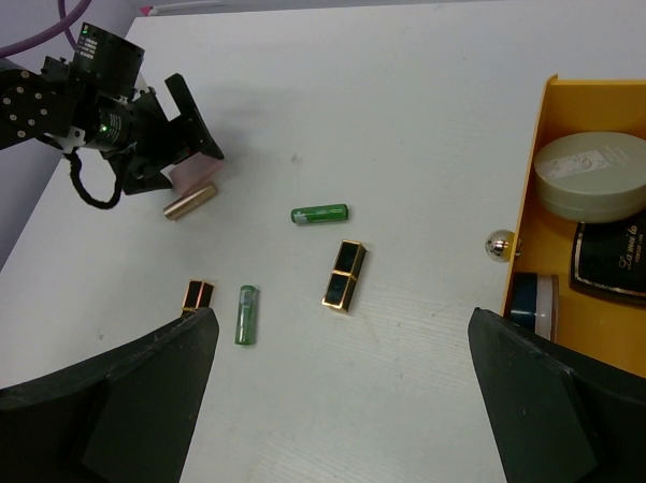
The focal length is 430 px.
lateral gap to the green tube @ column 244, row 337: Left 0.108 m
TCP to the green tube @ column 244, row 337 along tool axis: 0.159 m
